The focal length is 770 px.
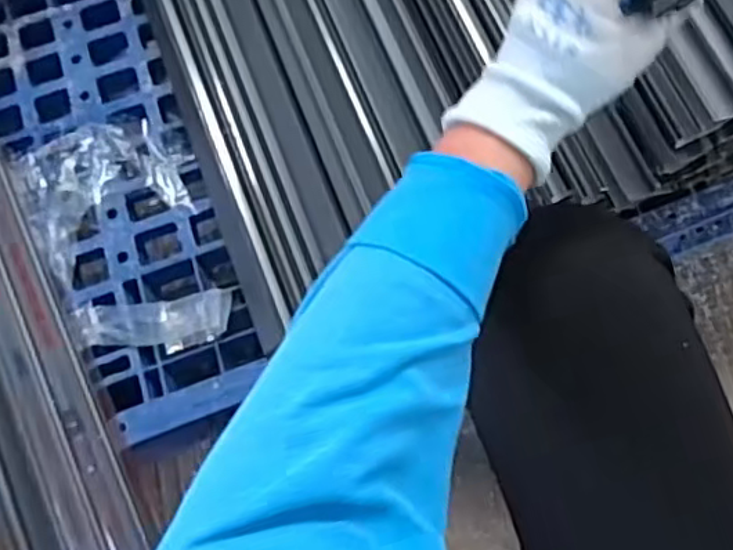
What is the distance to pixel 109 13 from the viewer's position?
0.847m

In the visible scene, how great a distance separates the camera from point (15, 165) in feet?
2.690

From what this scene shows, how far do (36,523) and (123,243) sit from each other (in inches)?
9.65

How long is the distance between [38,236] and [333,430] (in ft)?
1.888

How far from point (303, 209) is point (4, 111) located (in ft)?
1.255

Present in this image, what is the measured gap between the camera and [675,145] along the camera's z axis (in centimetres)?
48.4

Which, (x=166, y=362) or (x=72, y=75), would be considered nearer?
(x=166, y=362)

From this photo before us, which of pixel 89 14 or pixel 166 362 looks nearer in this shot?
pixel 166 362

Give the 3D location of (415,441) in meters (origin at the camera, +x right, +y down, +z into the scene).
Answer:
(0.022, 0.066, 0.329)

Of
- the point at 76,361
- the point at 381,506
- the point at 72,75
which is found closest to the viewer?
the point at 381,506

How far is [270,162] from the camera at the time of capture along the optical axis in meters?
0.681

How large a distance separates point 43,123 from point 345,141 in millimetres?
365

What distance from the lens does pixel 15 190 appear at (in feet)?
2.643

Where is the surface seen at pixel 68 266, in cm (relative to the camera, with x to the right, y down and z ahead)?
(-27.4, -1.5, 78.8)

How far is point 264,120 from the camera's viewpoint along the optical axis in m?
0.682

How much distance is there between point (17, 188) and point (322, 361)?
589 millimetres

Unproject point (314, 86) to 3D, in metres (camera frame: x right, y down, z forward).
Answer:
(-0.041, -0.162, 0.651)

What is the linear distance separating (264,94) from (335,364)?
1.368 feet

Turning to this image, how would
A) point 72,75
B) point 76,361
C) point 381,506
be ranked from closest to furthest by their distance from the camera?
point 381,506, point 76,361, point 72,75

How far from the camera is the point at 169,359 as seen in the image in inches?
29.71

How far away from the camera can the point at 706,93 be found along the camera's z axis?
0.470m

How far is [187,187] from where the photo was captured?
786 mm
